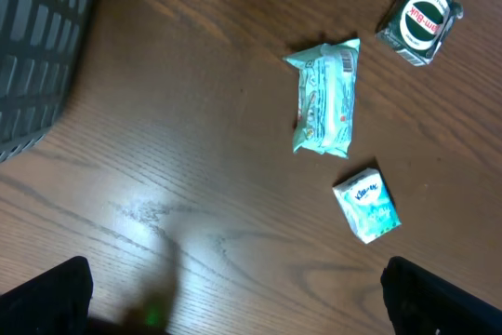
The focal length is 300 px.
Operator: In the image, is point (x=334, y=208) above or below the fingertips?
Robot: Above
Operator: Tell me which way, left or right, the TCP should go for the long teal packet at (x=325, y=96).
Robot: Right
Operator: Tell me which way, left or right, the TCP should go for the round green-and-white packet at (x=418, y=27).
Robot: Right
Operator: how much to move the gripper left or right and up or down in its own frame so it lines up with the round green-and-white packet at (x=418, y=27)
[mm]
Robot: Right 189 mm; up 67 mm
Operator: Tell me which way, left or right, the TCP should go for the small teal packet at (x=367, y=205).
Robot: Right
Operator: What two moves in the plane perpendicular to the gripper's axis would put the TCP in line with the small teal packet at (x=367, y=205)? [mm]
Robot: Right 150 mm; down 115 mm
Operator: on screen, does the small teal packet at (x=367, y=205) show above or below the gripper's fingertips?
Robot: Above
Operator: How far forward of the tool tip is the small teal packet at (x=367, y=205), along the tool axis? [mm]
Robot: 217 mm
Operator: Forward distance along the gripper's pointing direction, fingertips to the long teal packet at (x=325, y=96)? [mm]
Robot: 238 mm
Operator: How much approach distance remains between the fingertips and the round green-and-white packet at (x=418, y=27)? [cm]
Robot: 26.9 cm
